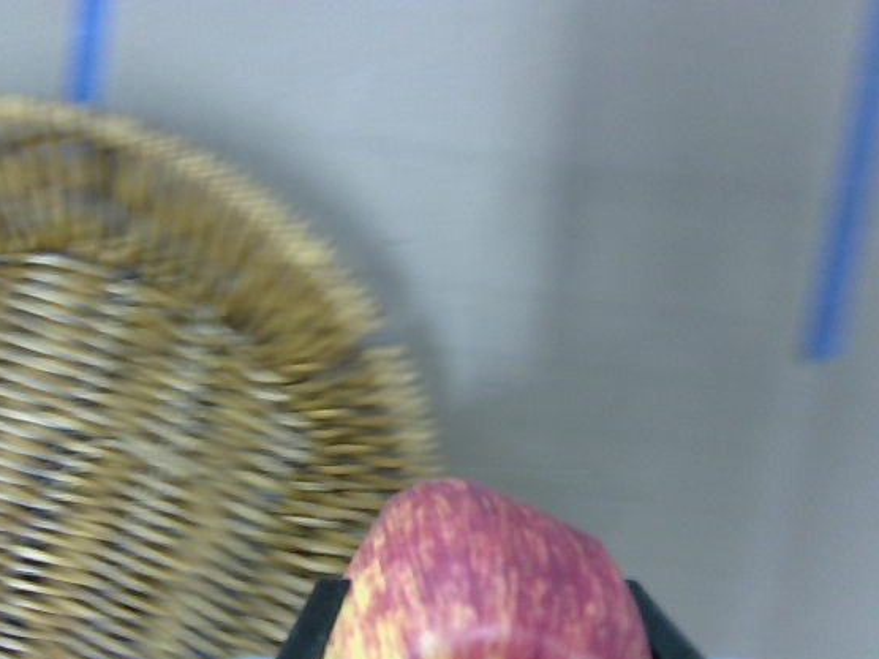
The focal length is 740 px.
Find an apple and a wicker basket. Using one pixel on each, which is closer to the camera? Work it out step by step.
Apple: pixel (489, 636), depth: about 11.6 cm
Wicker basket: pixel (158, 425), depth: about 23.9 cm
Comparison: 11.6 < 23.9
Answer: apple
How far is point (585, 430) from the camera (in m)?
0.244
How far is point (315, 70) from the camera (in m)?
0.235
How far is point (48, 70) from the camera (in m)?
0.234
